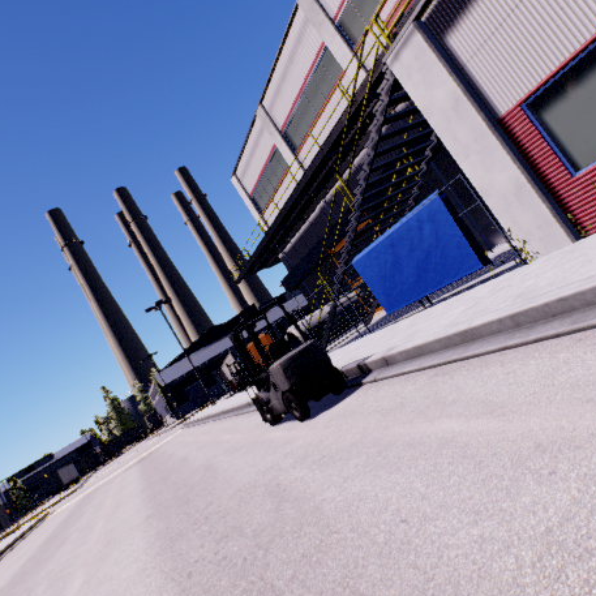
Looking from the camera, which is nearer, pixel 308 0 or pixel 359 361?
pixel 359 361

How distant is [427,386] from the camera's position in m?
5.21

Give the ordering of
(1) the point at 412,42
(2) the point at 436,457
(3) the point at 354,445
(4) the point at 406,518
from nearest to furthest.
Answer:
1. (4) the point at 406,518
2. (2) the point at 436,457
3. (3) the point at 354,445
4. (1) the point at 412,42

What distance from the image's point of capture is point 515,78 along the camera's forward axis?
6.77m

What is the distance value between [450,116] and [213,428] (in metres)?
15.2

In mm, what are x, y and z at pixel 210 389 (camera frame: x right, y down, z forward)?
(-14260, 14740, 69219)

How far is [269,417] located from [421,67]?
781 cm

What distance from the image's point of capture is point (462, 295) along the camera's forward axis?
8757 millimetres

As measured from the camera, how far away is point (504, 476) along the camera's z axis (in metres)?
2.56

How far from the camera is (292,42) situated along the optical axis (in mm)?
21516

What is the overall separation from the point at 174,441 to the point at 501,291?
2413cm

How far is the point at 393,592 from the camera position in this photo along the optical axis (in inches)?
87.4

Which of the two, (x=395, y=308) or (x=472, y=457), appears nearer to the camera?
(x=472, y=457)

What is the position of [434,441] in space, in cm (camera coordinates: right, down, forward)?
(116, 121, 361)

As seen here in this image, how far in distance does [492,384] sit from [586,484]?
6.49ft

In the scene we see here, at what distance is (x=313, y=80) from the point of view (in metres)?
21.8

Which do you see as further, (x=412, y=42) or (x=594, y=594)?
(x=412, y=42)

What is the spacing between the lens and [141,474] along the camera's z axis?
59.3ft

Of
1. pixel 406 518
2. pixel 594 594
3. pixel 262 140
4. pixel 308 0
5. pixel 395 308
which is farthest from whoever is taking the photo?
pixel 262 140

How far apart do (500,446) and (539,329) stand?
206cm

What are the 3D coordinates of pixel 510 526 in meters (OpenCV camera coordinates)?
(1.07, 1.14, 2.15)

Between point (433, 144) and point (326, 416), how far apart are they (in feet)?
29.2

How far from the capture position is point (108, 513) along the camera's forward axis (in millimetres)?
12232
